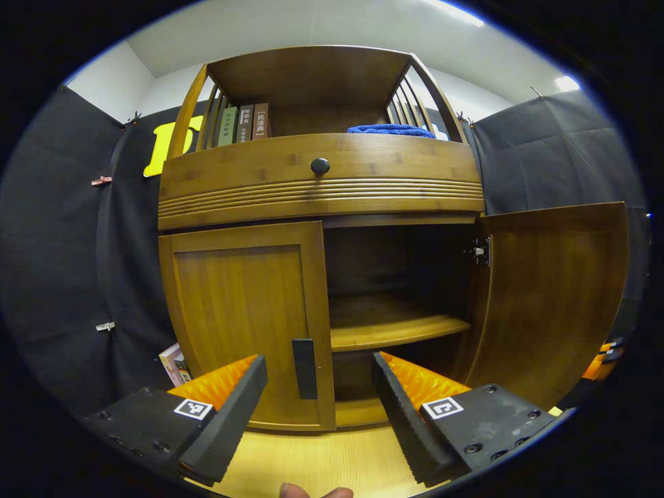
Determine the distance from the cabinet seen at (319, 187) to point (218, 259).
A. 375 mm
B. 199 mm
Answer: B
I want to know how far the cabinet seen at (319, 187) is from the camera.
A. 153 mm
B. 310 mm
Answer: B
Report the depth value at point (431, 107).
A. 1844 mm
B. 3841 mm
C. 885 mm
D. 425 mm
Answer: C
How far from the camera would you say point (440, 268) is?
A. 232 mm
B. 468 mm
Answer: B
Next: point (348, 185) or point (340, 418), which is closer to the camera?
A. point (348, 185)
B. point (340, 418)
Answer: A
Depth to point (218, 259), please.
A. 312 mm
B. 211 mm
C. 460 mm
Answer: A
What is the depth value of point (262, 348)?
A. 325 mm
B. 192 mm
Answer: A
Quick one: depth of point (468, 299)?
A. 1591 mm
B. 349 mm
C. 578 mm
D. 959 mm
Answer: B
